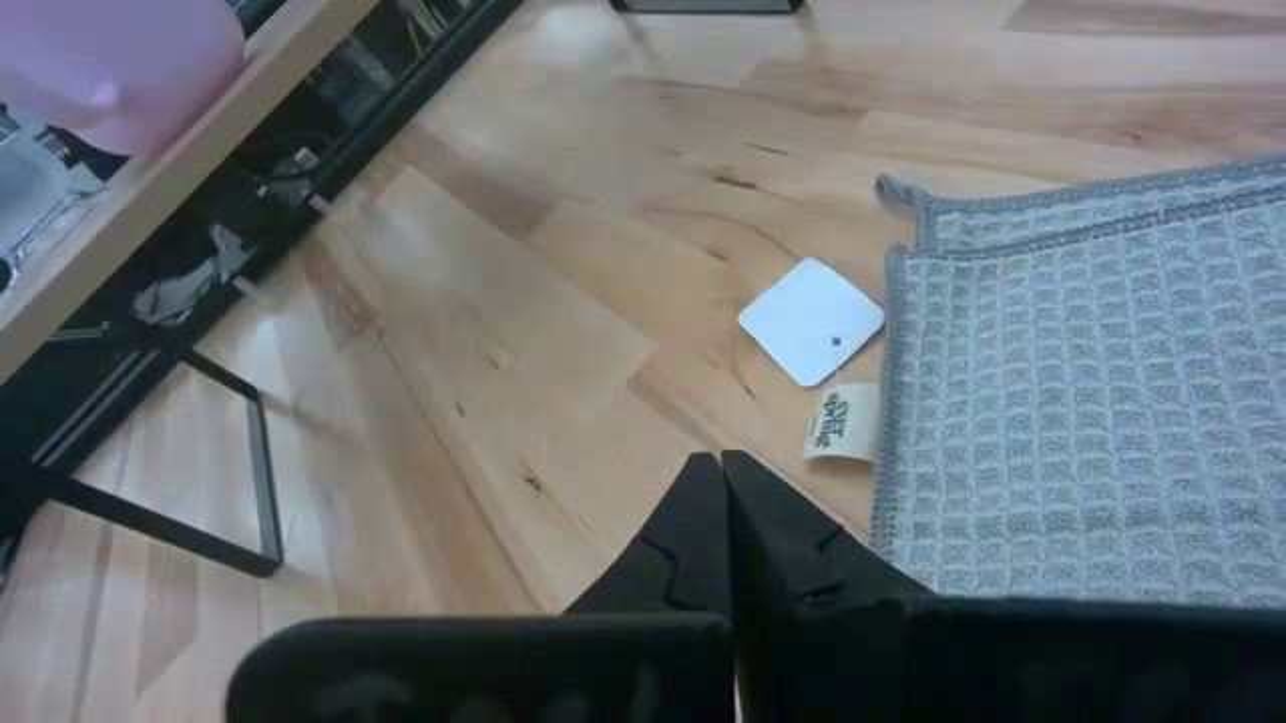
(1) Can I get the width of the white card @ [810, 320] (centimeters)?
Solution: 3.6 centimeters
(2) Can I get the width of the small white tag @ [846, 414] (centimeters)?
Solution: 1.8 centimeters
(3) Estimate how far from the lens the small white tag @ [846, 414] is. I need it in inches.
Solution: 7.4 inches
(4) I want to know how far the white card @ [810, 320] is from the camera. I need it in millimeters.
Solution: 223 millimeters
